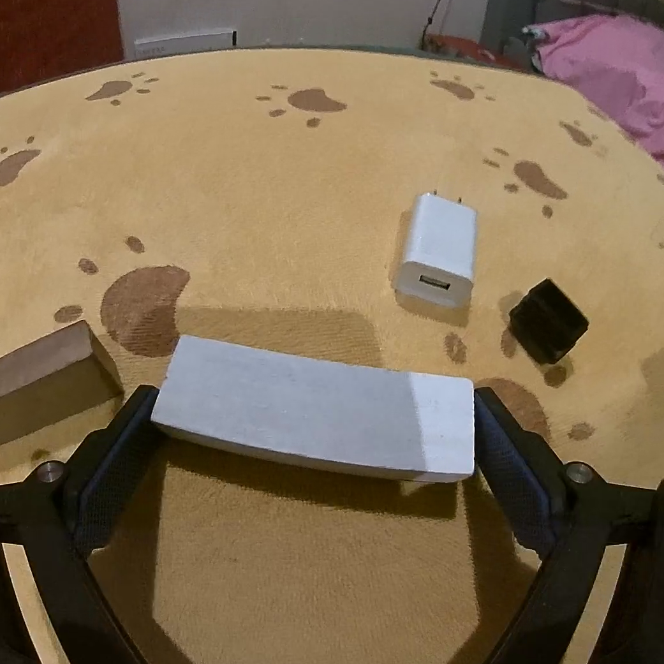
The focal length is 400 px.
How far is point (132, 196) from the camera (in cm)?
18.4
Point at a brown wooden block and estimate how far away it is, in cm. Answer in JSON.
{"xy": [32, 390], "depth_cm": 9.3}
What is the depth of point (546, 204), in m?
0.211
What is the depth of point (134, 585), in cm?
8.0
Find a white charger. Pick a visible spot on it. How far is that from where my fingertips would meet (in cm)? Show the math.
Where the fingertips would meet: pixel (313, 383), depth ≈ 13.1 cm
White charger: pixel (437, 250), depth ≈ 14.6 cm
Forward = object depth - fingertip depth = 14.6 - 13.1 = 1.5 cm
Right of the fingertips ≈ 4.8 cm
Down from the fingertips ≈ -4.6 cm
Distance = √(forward² + right² + down²) = √(1.5² + 4.8² + (-4.6)²) = 6.8 cm
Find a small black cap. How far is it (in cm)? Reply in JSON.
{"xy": [547, 321], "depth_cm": 12.9}
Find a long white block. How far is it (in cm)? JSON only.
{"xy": [313, 422], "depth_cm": 9.8}
